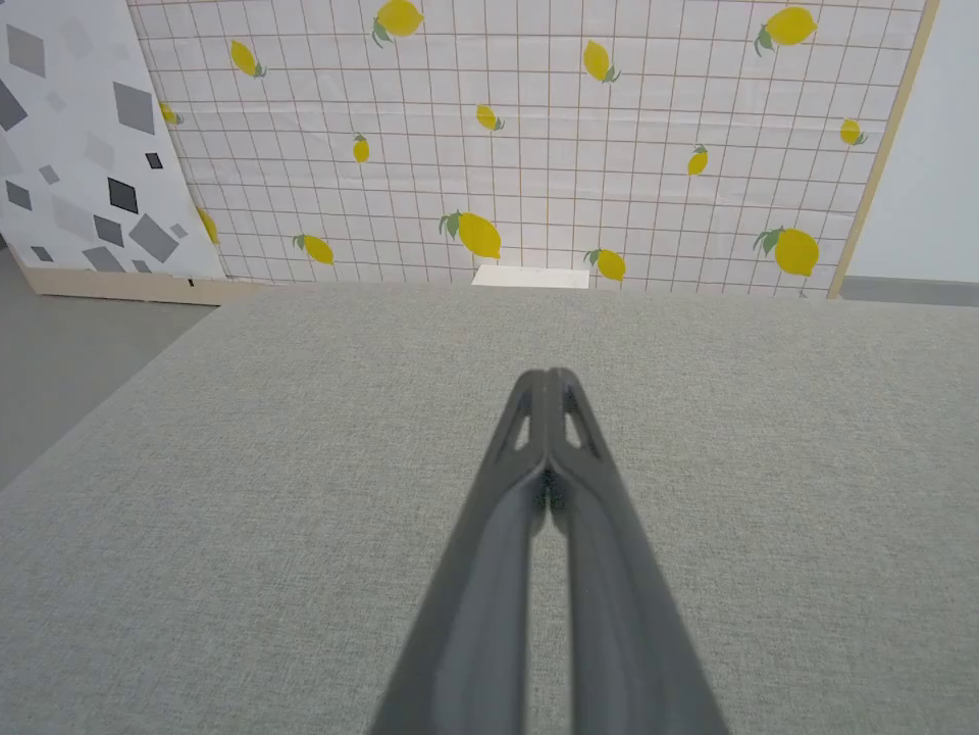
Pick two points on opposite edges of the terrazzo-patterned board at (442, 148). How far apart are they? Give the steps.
True span: about 126.2 cm
Opposite edges: (176, 148), (880, 148)
Span in the image = 880 - 176 = 704 px
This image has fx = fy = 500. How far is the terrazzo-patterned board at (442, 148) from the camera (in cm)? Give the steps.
Distance = focal length * true span / span in the image = 500 * 126.2 / 704 = 89.6 cm
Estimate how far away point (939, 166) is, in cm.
97.8
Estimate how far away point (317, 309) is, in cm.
44.3
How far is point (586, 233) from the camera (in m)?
0.940
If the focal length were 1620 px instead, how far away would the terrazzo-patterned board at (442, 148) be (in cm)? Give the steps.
Distance = focal length * true span / span in the image = 1620 * 126.2 / 704 = 290.4 cm
